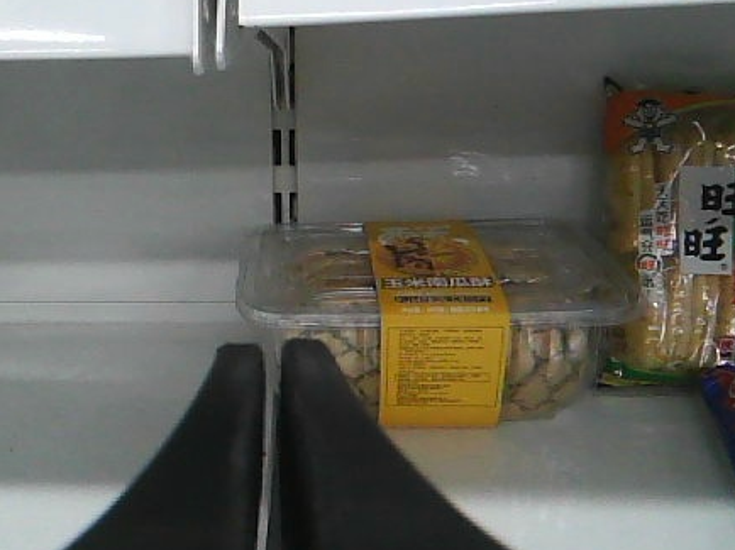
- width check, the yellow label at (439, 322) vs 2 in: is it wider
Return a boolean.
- True
